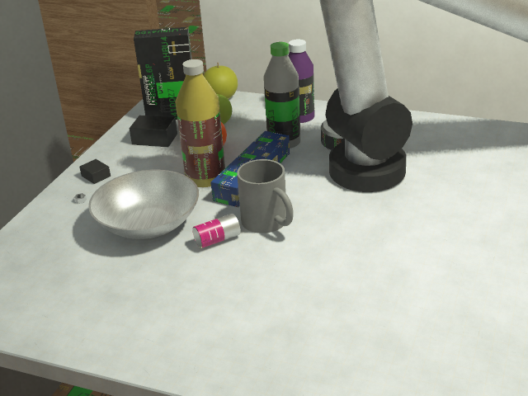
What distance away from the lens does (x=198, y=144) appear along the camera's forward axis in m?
1.216

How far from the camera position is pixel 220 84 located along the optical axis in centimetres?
147.8

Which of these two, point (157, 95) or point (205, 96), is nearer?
point (205, 96)

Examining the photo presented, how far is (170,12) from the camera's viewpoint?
410.5 cm

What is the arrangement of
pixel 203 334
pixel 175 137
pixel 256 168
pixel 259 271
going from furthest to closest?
pixel 175 137, pixel 256 168, pixel 259 271, pixel 203 334

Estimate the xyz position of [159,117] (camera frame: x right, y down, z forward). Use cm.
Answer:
(-18.6, -14.3, 139.9)

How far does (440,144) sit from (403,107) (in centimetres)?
19.0

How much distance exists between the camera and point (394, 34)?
5.356 ft

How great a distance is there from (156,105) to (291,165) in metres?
0.305

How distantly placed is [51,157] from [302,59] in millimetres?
676

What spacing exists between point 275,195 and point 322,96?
2.307 feet

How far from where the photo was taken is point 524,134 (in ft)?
4.405

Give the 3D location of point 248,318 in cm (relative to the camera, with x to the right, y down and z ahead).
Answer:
(-1.9, 15.3, 99.1)

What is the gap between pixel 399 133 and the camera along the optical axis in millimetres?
1190

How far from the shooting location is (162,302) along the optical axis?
1027 millimetres

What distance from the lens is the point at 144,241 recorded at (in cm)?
114.4

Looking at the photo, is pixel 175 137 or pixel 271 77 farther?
pixel 175 137
